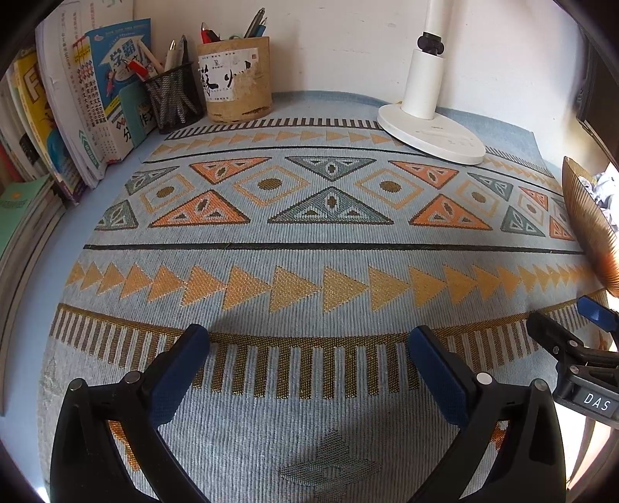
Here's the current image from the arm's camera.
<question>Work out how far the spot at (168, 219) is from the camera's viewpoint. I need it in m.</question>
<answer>about 0.162 metres</answer>
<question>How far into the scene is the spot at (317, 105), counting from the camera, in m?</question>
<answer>about 0.303 metres</answer>
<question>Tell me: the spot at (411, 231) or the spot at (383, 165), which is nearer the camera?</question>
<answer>the spot at (411, 231)</answer>
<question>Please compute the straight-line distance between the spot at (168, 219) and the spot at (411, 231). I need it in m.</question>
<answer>about 0.182 metres</answer>
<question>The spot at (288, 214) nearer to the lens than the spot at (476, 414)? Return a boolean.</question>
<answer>false</answer>
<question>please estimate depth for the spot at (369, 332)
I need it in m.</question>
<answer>about 0.114 metres</answer>
